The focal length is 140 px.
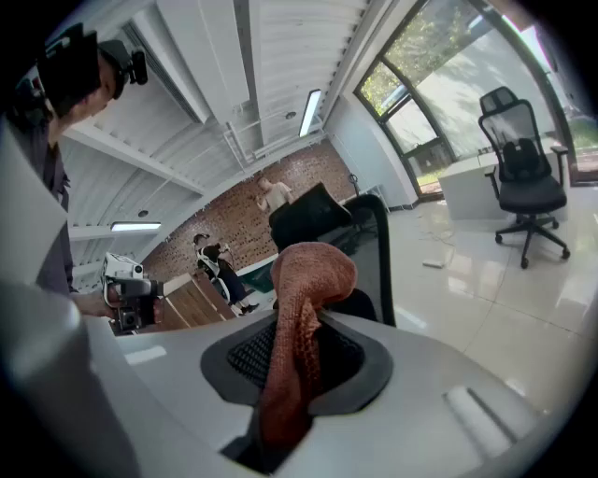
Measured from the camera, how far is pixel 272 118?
2.08 m

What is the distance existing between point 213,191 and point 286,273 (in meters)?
3.77

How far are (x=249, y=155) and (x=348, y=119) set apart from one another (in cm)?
226.3

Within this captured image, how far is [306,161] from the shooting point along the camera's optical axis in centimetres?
331.8

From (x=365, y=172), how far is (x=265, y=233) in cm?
278.2

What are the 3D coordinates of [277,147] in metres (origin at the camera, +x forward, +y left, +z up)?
(2.954, 0.524, 2.183)

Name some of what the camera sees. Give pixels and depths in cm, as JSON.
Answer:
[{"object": "cloth", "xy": [301, 309], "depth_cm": 8.5}]

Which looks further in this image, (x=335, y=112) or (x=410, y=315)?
(x=335, y=112)

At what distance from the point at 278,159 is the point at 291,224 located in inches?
128.96

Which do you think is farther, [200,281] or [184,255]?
[184,255]

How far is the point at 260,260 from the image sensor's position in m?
3.28

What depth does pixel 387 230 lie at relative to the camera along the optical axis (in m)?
0.37

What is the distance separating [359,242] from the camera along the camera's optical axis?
0.44 meters

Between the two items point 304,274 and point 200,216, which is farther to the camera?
point 200,216

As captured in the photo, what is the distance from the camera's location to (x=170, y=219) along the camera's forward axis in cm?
284.2

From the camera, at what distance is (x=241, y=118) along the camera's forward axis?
1.75 meters

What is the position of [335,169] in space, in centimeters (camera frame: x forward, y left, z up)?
(341.1, -93.0, 183.9)

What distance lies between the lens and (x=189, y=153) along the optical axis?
5.761 ft
